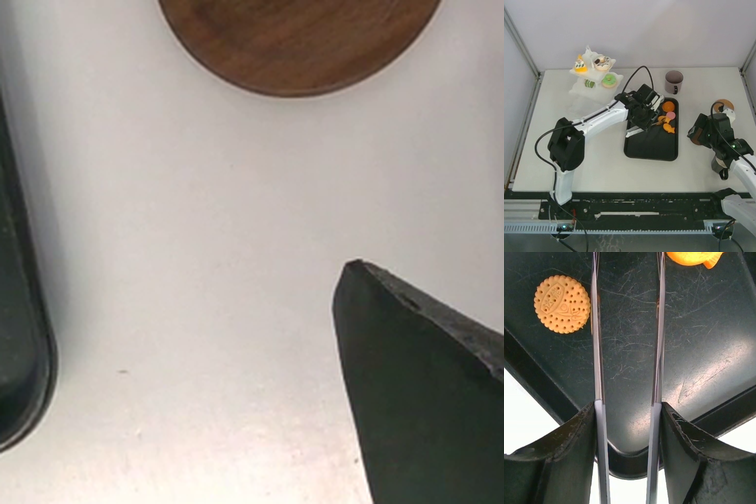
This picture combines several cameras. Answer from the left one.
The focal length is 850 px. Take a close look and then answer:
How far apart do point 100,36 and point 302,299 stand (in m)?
0.107

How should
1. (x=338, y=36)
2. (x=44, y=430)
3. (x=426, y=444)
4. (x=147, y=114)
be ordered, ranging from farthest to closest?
1. (x=44, y=430)
2. (x=147, y=114)
3. (x=338, y=36)
4. (x=426, y=444)

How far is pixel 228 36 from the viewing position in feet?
0.842

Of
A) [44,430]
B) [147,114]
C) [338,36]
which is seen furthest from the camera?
[44,430]

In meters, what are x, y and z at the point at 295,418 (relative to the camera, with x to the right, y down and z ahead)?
(0.012, 0.053, 0.281)

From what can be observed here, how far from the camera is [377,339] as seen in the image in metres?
0.133

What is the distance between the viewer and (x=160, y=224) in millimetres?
278

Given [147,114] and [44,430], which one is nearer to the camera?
[147,114]

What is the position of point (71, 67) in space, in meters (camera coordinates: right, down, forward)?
(-0.060, -0.062, 0.274)

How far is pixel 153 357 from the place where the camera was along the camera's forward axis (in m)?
0.287

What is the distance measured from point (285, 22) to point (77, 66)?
71 mm

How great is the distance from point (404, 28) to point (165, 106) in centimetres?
7.7

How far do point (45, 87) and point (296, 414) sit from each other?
0.444 ft

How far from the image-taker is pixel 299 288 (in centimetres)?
27.3

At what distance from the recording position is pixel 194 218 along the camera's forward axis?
27.6 centimetres

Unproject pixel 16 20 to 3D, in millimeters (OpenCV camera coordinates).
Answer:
(-80, -79, 274)

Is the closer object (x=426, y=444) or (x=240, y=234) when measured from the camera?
(x=426, y=444)

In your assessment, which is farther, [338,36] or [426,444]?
[338,36]

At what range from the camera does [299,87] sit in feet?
0.841

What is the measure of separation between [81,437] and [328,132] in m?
0.136

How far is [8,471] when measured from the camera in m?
0.306

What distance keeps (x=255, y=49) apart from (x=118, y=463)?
0.148 m

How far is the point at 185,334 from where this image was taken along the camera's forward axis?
0.929 ft
